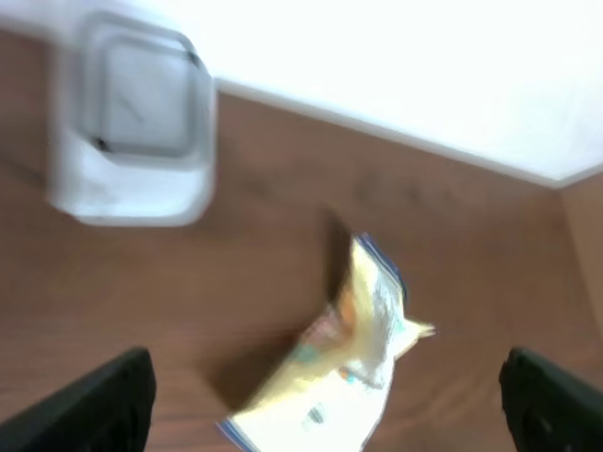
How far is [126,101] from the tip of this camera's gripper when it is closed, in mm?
229

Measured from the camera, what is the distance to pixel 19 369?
0.823ft

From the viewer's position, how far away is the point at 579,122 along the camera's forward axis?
530 mm

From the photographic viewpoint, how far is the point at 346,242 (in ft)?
1.398

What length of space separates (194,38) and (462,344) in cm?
43.9

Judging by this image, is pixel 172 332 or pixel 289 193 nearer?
pixel 172 332

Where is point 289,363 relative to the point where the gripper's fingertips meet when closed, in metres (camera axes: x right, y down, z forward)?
(-0.014, 0.074, 0.227)

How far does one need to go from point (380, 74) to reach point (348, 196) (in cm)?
13.0

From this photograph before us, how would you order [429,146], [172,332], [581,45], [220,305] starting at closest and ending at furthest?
[172,332] → [220,305] → [581,45] → [429,146]

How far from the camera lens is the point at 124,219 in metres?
0.310

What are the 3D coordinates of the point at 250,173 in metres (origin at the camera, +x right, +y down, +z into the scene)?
(-0.047, -0.048, 0.384)

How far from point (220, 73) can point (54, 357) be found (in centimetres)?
26.8

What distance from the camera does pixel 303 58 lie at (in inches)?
14.74

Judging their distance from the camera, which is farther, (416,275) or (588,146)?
(588,146)

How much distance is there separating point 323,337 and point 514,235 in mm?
434

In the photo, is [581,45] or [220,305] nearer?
[220,305]

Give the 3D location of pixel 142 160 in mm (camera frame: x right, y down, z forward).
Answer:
(-100, -42, 263)

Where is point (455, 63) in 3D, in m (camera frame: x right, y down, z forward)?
(0.152, -0.161, 0.394)

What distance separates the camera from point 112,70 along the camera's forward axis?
0.833 ft

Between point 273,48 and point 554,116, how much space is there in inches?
15.15

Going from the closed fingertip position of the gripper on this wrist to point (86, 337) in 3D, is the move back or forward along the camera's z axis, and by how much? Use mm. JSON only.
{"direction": "forward", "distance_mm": 179}

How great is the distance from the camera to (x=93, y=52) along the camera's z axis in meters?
0.246

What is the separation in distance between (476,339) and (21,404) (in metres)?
0.466

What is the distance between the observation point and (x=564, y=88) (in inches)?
17.72

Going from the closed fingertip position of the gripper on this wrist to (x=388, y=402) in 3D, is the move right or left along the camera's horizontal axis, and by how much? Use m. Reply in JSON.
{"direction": "right", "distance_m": 0.082}

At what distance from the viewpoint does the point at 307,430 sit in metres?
0.301

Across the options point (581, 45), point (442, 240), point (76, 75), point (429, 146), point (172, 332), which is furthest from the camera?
point (429, 146)
